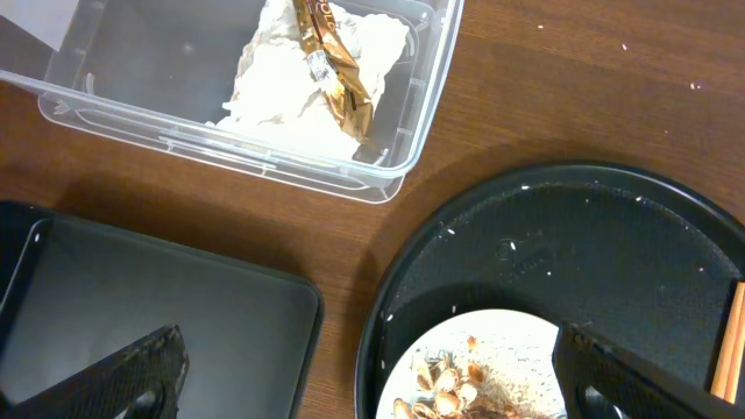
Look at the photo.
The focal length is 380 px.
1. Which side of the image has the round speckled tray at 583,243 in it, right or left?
right
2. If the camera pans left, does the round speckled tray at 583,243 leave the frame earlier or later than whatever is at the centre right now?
earlier
